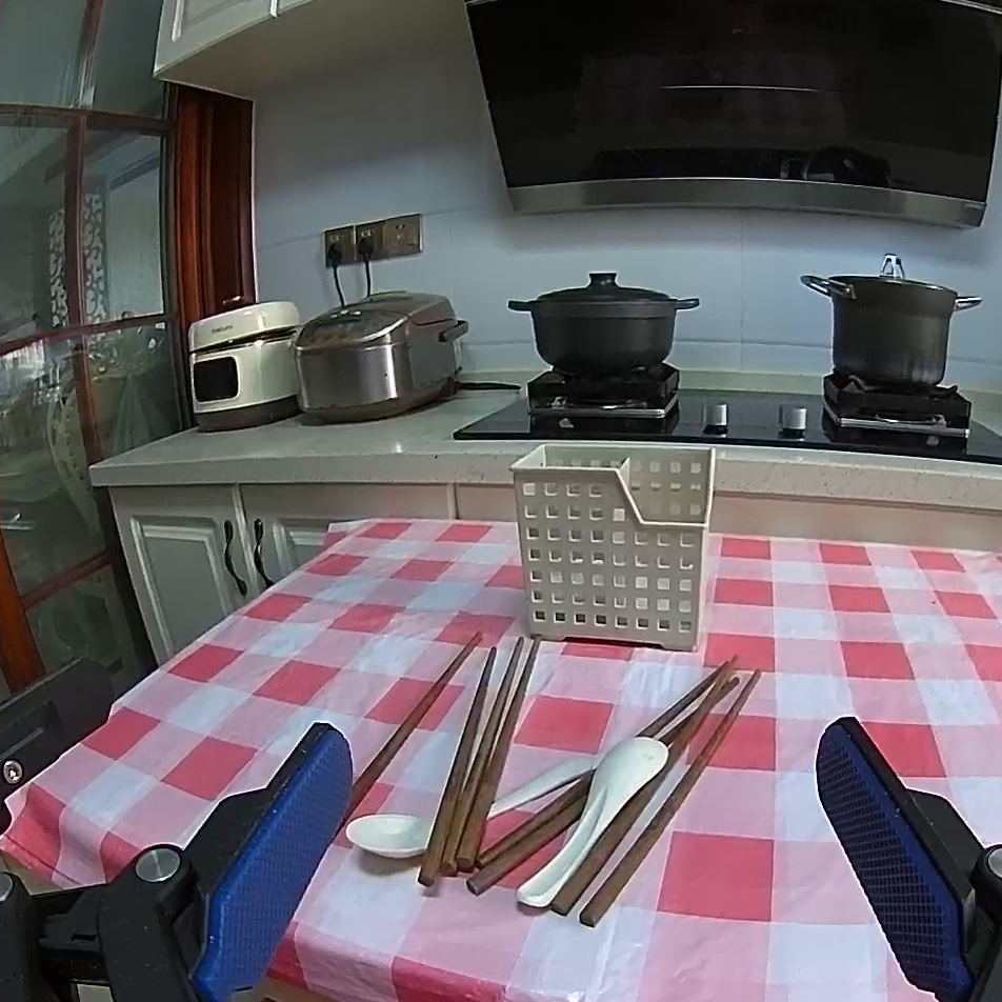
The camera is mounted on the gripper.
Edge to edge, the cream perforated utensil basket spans 14.3 centimetres.
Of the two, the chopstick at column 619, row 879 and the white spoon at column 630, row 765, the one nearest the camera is the chopstick.
